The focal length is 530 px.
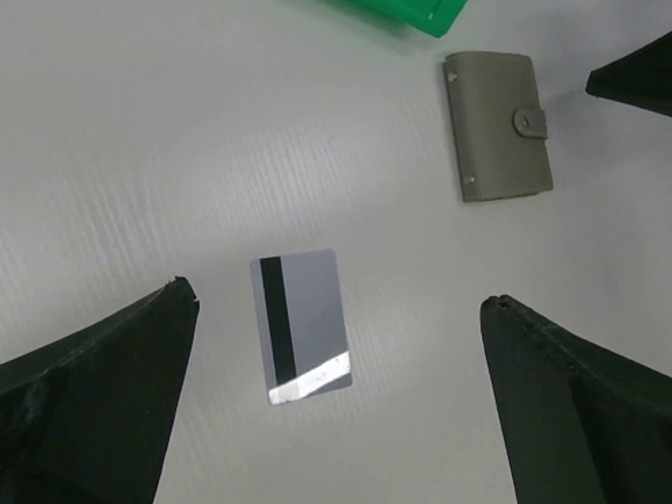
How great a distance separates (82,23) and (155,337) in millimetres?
221

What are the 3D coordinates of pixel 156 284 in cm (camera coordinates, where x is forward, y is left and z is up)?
(28.7, 9.5, -1.7)

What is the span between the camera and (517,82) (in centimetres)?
38.1

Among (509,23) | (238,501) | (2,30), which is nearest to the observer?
(2,30)

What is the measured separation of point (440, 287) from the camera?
0.363m

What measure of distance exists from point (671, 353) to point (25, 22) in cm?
53.9

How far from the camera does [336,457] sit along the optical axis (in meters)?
0.324

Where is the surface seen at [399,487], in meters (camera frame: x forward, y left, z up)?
(0.340, -0.041, -0.150)

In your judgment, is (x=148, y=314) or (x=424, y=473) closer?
(x=148, y=314)

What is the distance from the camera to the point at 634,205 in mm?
454

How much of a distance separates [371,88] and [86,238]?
7.71 inches

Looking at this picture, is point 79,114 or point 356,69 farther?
point 356,69

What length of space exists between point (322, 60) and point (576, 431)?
29.5cm

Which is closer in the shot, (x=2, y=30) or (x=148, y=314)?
(x=148, y=314)

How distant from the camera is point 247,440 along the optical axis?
0.991 feet

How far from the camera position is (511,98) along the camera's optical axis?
1.238 ft

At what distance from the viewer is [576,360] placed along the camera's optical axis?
9.4 cm

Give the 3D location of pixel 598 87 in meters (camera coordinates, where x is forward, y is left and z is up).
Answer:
(0.337, -0.172, 0.108)

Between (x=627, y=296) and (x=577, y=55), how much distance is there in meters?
0.210

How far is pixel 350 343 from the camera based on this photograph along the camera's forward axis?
0.332 m

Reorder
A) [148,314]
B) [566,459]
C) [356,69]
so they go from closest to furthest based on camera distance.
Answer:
1. [566,459]
2. [148,314]
3. [356,69]

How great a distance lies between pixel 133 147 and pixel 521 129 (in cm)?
26.1

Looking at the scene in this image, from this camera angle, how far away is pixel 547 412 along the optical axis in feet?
0.330
